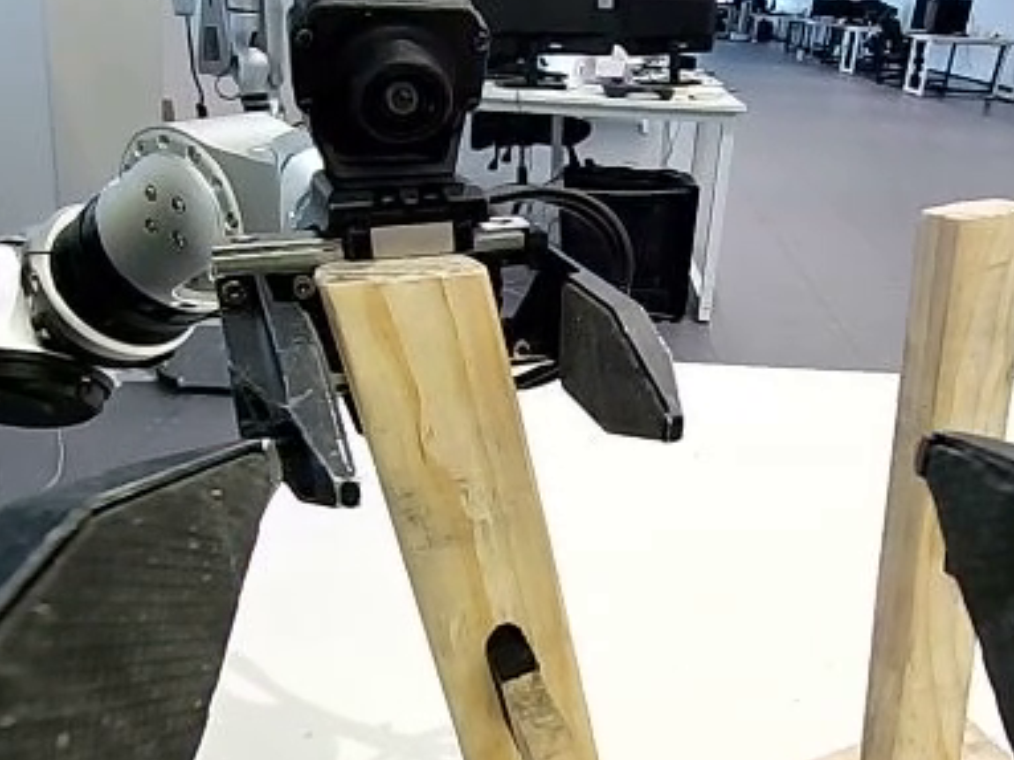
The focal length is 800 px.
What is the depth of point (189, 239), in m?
0.329
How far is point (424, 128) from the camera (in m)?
0.210
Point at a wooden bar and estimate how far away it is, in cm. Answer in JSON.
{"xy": [416, 332], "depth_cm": 17.8}
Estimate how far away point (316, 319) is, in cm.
20.0
